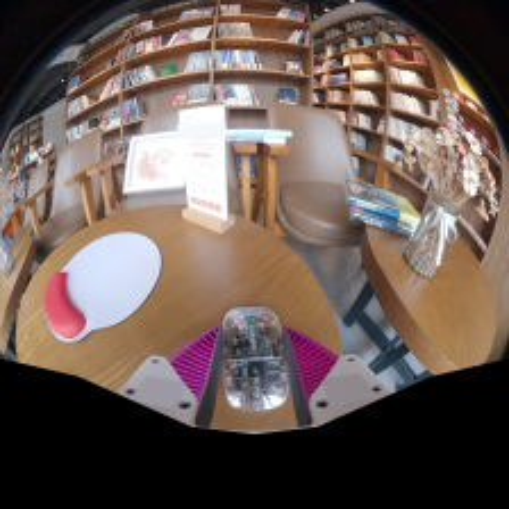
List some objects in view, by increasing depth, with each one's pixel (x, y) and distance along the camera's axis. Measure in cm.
- white menu sign: [201, 130], 26.8 cm
- stacked book: [371, 205], 40.1 cm
- beige leather chair: [312, 207], 68.0 cm
- beige leather chair: [167, 119], 75.1 cm
- white framed picture: [155, 162], 76.3 cm
- stacked book: [230, 94], 129.9 cm

